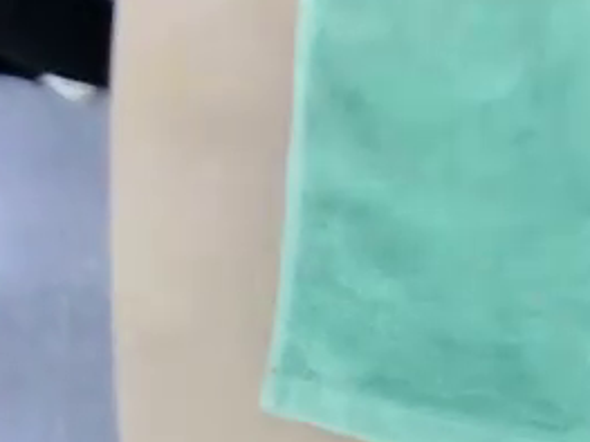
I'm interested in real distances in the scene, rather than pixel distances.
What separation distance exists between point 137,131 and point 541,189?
7.67 inches

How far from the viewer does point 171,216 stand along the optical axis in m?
0.38

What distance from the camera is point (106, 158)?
1.53 metres

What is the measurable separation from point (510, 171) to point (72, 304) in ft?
4.53

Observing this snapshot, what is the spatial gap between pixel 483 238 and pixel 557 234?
30 mm

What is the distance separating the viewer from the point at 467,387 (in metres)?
0.32

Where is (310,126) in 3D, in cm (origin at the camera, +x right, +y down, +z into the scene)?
(0.6, -4.0, 34.6)

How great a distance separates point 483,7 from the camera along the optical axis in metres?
0.32

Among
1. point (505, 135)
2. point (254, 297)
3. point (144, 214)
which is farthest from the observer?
point (144, 214)

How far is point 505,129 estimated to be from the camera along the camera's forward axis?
0.31 m

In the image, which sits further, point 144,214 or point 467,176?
point 144,214

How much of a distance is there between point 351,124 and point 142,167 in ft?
0.37

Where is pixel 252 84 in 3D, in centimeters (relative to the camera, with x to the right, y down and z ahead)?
(-2.0, -6.2, 36.4)

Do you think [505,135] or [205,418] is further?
[205,418]

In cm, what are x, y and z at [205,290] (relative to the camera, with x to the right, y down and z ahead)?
(-4.2, 3.2, 37.7)

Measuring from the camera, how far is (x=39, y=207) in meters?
1.61

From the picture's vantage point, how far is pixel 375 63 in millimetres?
334

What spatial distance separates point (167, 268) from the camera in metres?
0.39

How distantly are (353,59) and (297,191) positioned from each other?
0.202 feet

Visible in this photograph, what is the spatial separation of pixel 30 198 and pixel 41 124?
15.1cm

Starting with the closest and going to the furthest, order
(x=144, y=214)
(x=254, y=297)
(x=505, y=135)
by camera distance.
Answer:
(x=505, y=135)
(x=254, y=297)
(x=144, y=214)

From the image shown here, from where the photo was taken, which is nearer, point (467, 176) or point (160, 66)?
point (467, 176)

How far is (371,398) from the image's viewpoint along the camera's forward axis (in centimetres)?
33.6
